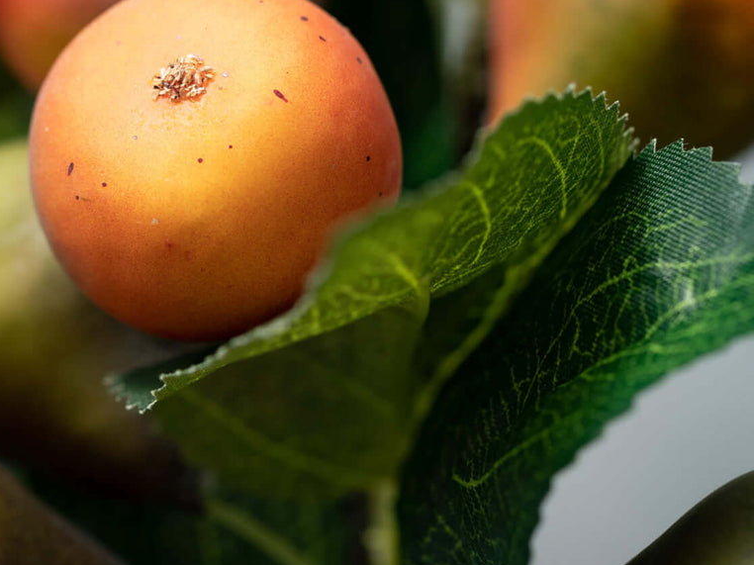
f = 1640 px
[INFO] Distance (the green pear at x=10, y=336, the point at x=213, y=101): 2 in
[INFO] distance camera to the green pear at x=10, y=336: 7 in
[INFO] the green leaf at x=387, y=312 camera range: 7 in
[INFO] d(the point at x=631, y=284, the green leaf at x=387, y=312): 1 in
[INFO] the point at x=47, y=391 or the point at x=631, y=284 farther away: The point at x=47, y=391
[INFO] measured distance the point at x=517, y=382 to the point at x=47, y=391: 2 in
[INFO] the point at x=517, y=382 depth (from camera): 6 in
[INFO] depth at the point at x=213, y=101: 6 in
